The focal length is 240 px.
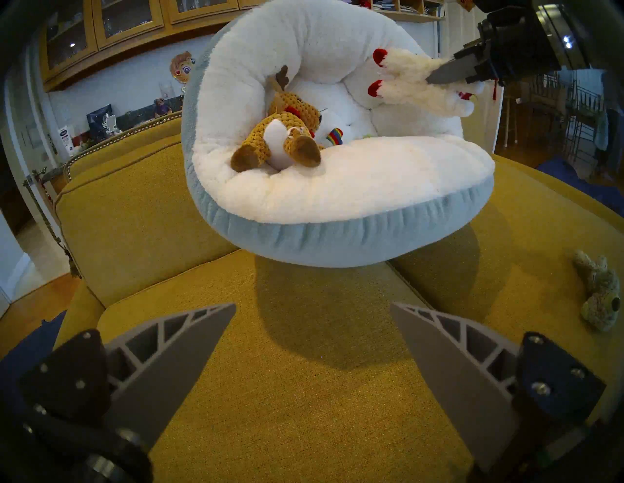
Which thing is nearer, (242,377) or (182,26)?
(242,377)

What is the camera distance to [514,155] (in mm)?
2331

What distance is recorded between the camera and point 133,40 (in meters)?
1.00

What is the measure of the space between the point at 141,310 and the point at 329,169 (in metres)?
0.41

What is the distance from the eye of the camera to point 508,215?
0.42m

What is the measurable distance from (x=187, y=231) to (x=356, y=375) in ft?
1.39

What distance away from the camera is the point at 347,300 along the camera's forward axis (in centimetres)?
33.1

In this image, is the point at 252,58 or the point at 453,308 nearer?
the point at 252,58

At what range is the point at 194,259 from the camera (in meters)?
0.50

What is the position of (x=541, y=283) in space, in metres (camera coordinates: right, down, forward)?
(0.341, 0.062, 0.297)

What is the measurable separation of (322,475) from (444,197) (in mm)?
295

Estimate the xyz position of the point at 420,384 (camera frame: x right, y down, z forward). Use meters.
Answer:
(0.116, 0.152, 0.234)

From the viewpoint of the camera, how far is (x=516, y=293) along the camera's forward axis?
0.30 m

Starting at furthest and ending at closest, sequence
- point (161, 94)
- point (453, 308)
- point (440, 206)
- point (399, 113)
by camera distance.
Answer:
point (161, 94)
point (399, 113)
point (453, 308)
point (440, 206)

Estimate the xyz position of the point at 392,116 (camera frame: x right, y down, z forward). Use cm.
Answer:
(17.0, -26.6, 47.6)

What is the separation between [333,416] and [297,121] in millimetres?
309

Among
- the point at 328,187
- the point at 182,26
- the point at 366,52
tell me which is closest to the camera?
the point at 328,187

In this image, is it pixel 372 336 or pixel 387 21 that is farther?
pixel 387 21

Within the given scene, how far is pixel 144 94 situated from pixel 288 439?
202.9cm

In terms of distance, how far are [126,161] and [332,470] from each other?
2.092ft

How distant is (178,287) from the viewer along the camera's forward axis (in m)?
0.42

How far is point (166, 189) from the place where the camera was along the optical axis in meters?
0.46

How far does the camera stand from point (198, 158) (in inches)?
9.36
